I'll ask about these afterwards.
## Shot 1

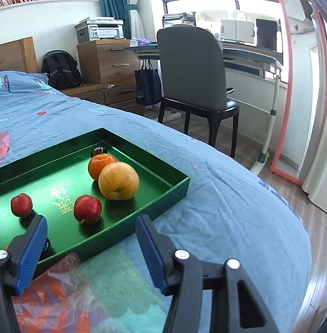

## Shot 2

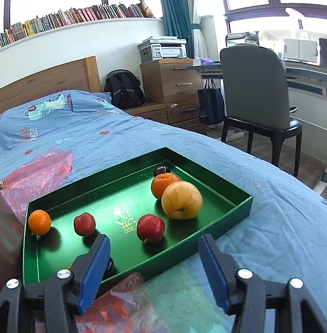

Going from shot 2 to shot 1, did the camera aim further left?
No.
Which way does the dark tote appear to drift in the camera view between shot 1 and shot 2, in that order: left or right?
Right.
